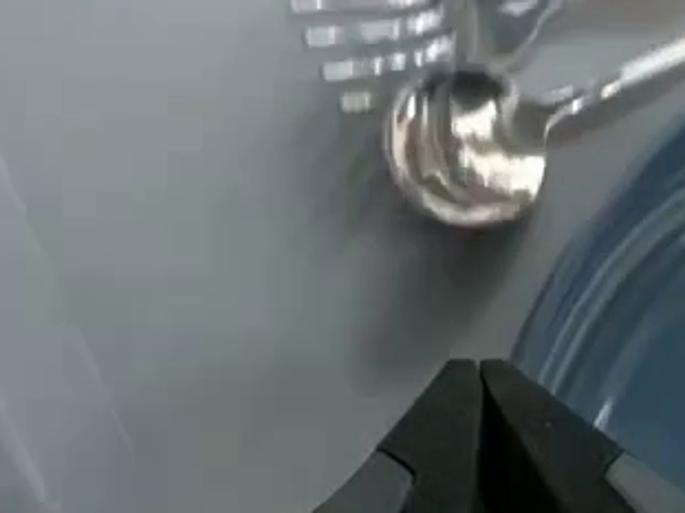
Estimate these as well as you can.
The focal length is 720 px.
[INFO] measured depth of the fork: 15.7 cm
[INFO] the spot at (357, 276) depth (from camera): 14.6 cm
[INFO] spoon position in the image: (483, 146)
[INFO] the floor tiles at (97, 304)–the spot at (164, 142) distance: not in view
